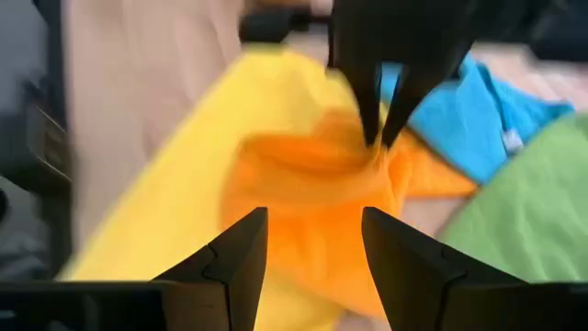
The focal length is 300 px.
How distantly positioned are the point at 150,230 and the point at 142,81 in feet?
0.51

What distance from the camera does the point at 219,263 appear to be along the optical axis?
0.213 feet

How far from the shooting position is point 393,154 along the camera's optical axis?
1.007 ft

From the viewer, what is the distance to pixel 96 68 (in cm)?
29.7

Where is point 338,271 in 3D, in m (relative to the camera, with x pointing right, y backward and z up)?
(0.031, -0.213, -0.074)

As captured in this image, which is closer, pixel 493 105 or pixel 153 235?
pixel 153 235

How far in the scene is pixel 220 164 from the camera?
0.883 ft

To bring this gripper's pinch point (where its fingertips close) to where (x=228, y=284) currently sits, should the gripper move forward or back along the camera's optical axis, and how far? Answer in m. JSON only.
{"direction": "back", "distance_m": 0.051}

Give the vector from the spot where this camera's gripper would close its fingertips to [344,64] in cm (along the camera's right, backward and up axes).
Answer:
(1.8, -6.0, 7.6)

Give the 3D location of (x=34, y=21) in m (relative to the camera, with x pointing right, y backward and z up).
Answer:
(-0.271, -0.309, 0.151)

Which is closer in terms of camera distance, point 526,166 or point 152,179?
point 152,179

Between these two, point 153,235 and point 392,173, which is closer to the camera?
point 153,235

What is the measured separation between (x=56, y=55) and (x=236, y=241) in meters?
0.34

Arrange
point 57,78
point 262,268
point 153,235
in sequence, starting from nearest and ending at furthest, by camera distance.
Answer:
point 262,268, point 153,235, point 57,78

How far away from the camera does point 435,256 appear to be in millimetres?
70

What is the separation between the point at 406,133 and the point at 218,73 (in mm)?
213

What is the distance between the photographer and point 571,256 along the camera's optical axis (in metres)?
0.29

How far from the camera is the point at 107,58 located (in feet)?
1.00

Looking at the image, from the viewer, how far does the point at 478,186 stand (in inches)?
12.30

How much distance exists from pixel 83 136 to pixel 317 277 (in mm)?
234

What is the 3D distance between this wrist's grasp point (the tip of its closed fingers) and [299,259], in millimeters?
115

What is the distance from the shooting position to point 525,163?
0.32 m

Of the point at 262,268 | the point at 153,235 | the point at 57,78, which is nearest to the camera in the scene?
the point at 262,268

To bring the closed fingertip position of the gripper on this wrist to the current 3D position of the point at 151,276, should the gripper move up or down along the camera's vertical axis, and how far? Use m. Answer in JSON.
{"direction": "down", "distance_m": 0.061}

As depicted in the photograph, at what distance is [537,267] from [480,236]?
57 mm

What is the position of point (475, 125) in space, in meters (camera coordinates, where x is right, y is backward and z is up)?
(0.199, -0.328, 0.046)

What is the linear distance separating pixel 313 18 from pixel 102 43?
0.25 meters
